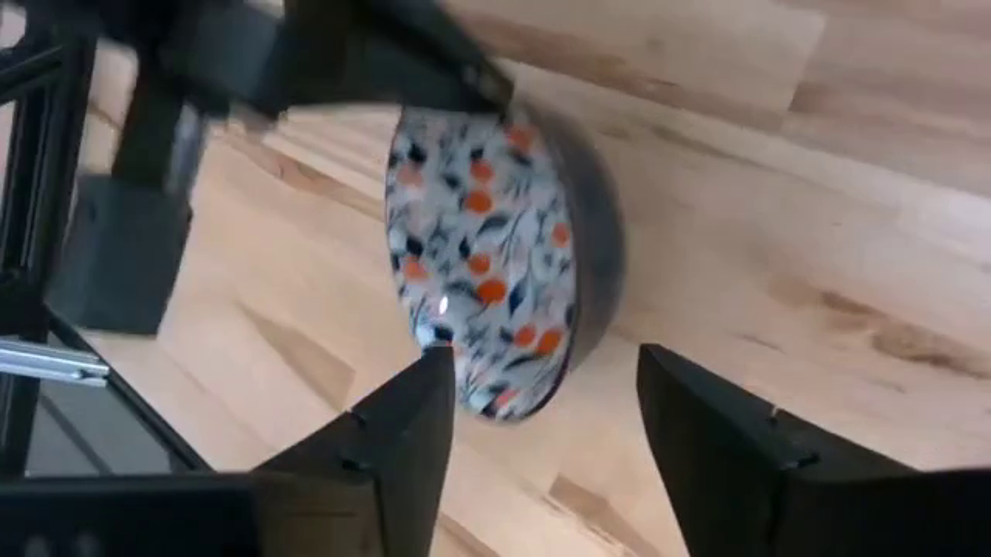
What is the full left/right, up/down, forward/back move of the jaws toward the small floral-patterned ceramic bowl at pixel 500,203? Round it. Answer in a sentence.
The three-part move needed to put the fingertips on the small floral-patterned ceramic bowl at pixel 500,203 is 0.01 m to the left, 0.01 m up and 0.12 m forward.

